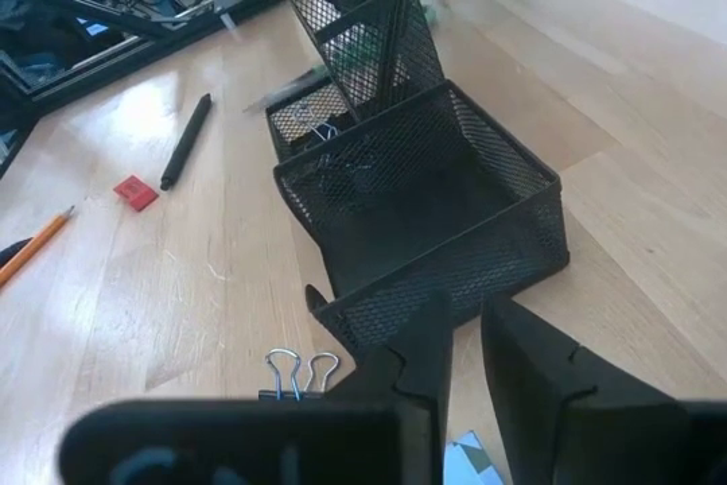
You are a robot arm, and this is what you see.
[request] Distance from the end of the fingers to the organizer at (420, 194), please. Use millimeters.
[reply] 155
